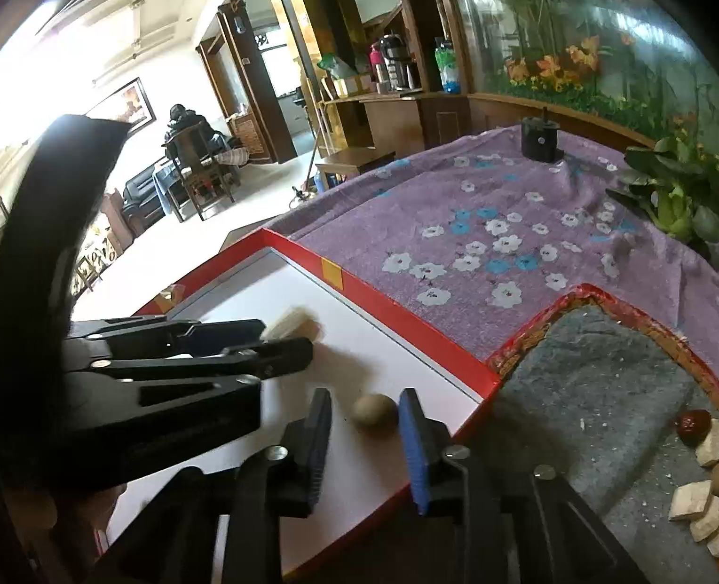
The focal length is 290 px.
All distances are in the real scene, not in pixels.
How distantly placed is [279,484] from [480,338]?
145mm

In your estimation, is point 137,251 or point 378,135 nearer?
point 378,135

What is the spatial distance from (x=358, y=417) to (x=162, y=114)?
5.102m

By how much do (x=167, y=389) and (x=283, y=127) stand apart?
3.929m

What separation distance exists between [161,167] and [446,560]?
3820 mm

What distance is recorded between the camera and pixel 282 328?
0.158 metres

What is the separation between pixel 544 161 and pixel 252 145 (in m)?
4.125

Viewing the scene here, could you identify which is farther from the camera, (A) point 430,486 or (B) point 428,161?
(B) point 428,161

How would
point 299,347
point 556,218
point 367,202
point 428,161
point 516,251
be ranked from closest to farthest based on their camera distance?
1. point 299,347
2. point 516,251
3. point 556,218
4. point 367,202
5. point 428,161

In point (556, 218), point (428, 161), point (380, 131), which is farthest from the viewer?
point (380, 131)

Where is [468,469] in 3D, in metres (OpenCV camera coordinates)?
(0.030, 0.048, 0.065)

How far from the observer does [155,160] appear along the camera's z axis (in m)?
3.328

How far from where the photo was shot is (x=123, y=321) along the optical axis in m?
0.120

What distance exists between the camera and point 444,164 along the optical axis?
0.366 meters

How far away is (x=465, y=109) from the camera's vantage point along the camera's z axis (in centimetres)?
114.6

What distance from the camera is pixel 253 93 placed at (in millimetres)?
2743

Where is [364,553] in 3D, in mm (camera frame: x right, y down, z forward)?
(2, 114, 89)

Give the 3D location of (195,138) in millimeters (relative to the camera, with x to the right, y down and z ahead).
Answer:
(-1610, -1586, 2270)

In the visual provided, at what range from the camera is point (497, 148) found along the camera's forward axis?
1.281 feet

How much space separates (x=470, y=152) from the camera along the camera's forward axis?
385mm

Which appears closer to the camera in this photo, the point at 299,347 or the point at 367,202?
the point at 299,347

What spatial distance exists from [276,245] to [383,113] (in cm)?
147.6

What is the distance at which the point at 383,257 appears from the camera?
249 millimetres
